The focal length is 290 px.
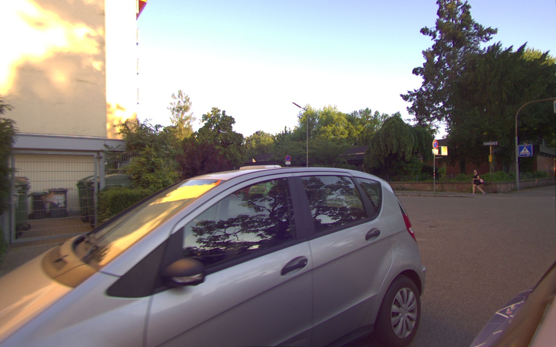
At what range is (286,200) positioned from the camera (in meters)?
3.65

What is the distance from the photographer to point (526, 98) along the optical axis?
875 inches

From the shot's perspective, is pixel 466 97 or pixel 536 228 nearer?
pixel 536 228

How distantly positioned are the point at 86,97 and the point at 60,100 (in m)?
0.89

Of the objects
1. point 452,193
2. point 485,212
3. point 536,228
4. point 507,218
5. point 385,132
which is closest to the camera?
point 536,228

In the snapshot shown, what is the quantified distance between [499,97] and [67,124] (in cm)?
3078

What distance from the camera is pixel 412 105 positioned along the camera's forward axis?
102ft

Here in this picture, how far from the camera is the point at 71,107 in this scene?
37.4 feet

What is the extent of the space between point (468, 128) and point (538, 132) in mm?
9453

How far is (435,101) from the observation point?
3392 centimetres

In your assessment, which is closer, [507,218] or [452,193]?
[507,218]

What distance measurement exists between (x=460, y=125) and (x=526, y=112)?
4.37m

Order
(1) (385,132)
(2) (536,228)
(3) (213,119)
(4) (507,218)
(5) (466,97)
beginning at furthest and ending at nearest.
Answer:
(3) (213,119)
(5) (466,97)
(1) (385,132)
(4) (507,218)
(2) (536,228)

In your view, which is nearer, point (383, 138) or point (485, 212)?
point (485, 212)

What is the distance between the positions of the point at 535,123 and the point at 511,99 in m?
4.33

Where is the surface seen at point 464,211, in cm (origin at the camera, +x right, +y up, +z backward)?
(746, -157, -1125)

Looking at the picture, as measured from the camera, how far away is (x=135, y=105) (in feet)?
86.2

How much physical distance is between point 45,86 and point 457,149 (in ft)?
101

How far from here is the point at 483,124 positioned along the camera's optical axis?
23.2m

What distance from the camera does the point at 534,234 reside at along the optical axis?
22.0 ft

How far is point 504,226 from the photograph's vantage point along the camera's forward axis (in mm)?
7841

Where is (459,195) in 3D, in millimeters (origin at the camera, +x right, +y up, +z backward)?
(11767, -1526, -18246)

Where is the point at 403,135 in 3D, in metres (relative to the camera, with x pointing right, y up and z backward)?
(10.18, 2.64, -22.62)
